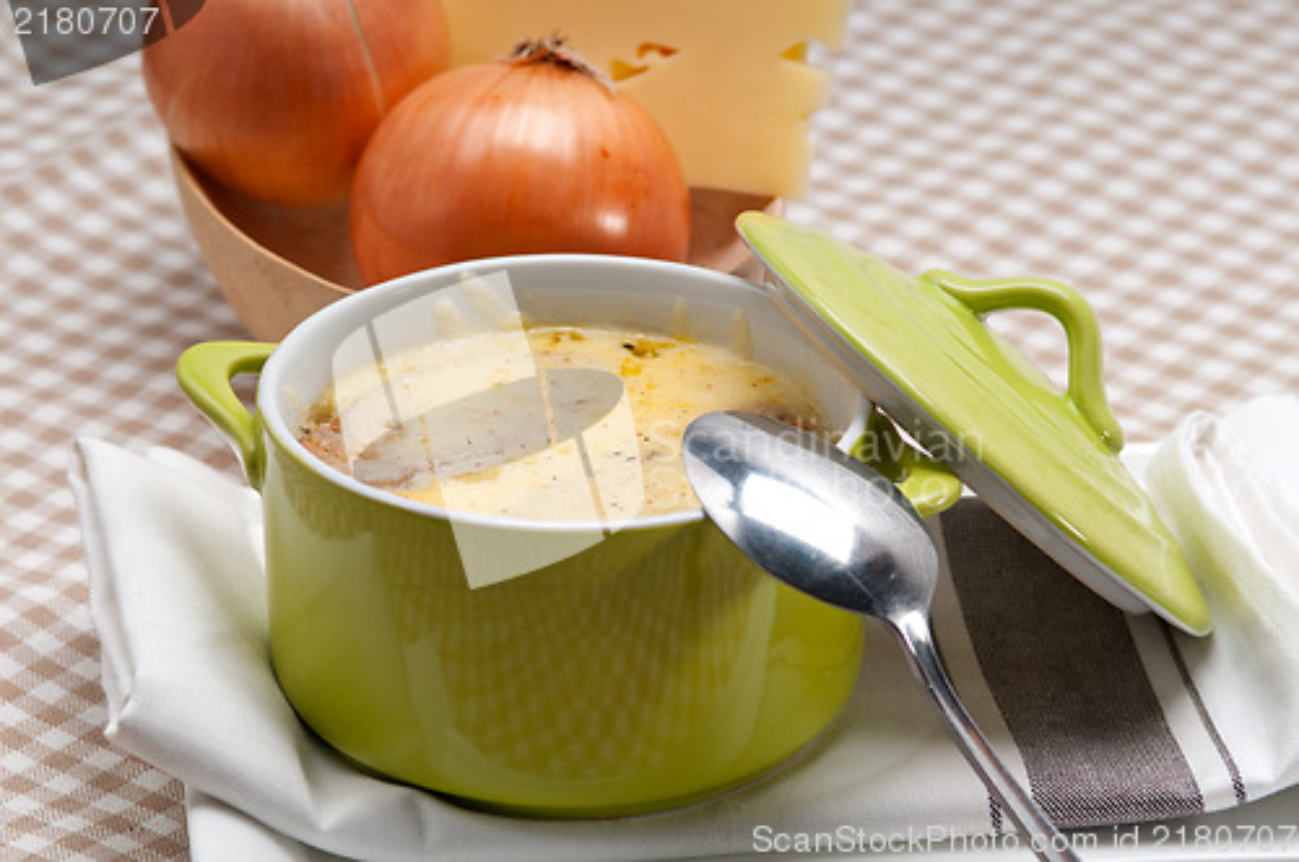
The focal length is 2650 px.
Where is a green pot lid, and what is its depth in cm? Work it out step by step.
Position in the image: (988, 406)
Endpoints: (744, 214), (1211, 624)
Size in the image = sqrt((1211 - 744)^2 + (624 - 214)^2) = 621 px
True size: about 12.2 cm
Depth = focal length * true size / size in the image = 2650 * 12.2 / 621 = 52.1 cm
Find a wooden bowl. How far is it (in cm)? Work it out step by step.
Position in the image: (323, 260)
Endpoints: (203, 255), (780, 209)
Size in the image = sqrt((780 - 203)^2 + (255 - 209)^2) = 579 px
True size: about 15.1 cm
Depth = focal length * true size / size in the image = 2650 * 15.1 / 579 = 69.1 cm
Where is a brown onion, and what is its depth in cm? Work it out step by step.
Position in the image: (515, 170)
Endpoints: (357, 183), (676, 159)
Size in the image = sqrt((676 - 357)^2 + (183 - 159)^2) = 320 px
True size: about 7.8 cm
Depth = focal length * true size / size in the image = 2650 * 7.8 / 320 = 64.6 cm
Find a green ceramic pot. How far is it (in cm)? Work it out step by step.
Position in the image: (562, 629)
Endpoints: (180, 380), (835, 715)
Size in the image = sqrt((835 - 180)^2 + (715 - 380)^2) = 736 px
True size: about 14.1 cm
Depth = focal length * true size / size in the image = 2650 * 14.1 / 736 = 50.8 cm
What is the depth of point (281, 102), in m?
0.678
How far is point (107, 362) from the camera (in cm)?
72.8
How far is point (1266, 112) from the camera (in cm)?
92.9
